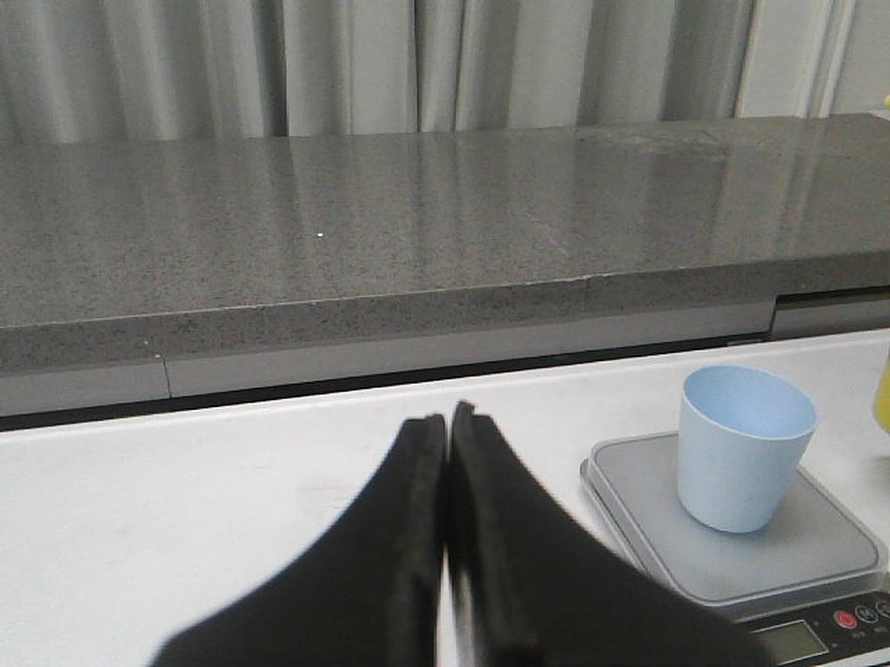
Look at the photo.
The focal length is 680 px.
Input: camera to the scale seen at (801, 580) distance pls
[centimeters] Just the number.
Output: 38.9
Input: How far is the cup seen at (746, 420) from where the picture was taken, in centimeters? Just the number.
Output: 42.9
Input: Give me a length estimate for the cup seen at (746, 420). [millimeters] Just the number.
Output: 99
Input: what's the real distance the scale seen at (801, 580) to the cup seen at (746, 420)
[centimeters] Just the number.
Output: 9.4
